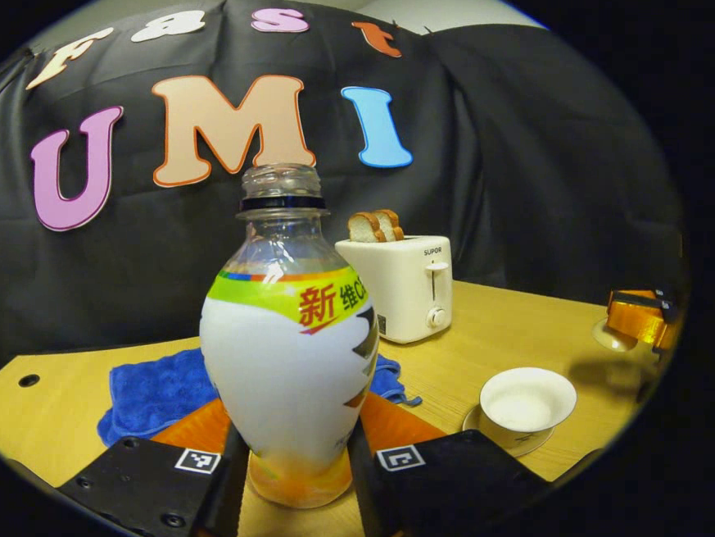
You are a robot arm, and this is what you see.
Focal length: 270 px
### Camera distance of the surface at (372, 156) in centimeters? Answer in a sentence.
I'd say 71.2 centimetres.

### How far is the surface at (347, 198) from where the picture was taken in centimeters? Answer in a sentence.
That's 70.1 centimetres.

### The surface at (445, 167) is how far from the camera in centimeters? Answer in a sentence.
The depth is 85.0 centimetres.

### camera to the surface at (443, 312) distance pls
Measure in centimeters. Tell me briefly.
Estimated at 41.5 centimetres.

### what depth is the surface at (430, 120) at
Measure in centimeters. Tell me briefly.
Depth: 81.1 centimetres.

